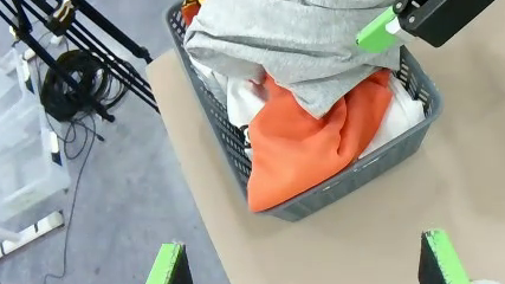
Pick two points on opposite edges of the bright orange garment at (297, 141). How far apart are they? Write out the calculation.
Real size ≈ 12.6 cm
Edge pixels: (250, 145), (373, 137)
Size in pixels = √((373 − 250)² + (145 − 137)²) = 123 px
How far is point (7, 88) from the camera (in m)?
1.825
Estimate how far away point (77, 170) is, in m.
1.620
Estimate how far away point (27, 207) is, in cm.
159.2
